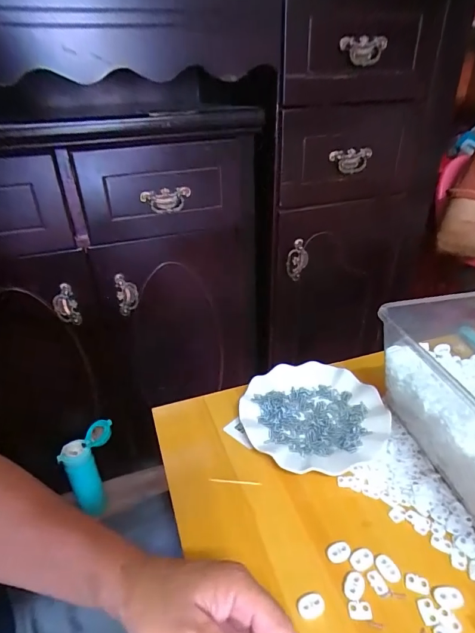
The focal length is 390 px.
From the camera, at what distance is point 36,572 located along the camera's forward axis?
0.310m

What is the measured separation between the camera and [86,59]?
521 mm

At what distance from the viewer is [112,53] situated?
52.8cm

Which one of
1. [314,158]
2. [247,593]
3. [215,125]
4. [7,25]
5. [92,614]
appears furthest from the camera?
[314,158]

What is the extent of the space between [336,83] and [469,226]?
550mm

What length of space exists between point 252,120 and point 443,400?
53.0 centimetres

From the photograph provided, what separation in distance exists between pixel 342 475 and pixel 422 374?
157 millimetres

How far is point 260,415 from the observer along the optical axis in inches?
19.82

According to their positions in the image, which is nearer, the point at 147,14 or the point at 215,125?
the point at 147,14

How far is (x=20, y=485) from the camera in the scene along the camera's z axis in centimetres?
33.7

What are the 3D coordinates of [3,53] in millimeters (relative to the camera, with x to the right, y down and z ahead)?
(-327, -368, 542)

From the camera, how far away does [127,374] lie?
2.849ft

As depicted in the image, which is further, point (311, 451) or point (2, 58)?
point (2, 58)

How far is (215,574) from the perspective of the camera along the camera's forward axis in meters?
0.274

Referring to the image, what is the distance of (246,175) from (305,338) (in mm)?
449

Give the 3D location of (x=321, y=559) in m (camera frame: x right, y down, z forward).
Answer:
(0.079, 0.227, 0.363)

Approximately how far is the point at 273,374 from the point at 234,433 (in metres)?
0.106

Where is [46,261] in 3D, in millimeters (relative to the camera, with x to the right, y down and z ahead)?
(-336, -96, 682)

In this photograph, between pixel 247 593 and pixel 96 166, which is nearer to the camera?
pixel 247 593

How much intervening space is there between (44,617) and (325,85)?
827mm

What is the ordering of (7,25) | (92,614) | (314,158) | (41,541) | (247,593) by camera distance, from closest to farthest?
1. (247,593)
2. (41,541)
3. (92,614)
4. (7,25)
5. (314,158)

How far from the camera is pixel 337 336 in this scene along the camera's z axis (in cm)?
101.0

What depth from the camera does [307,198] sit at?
76.0 centimetres
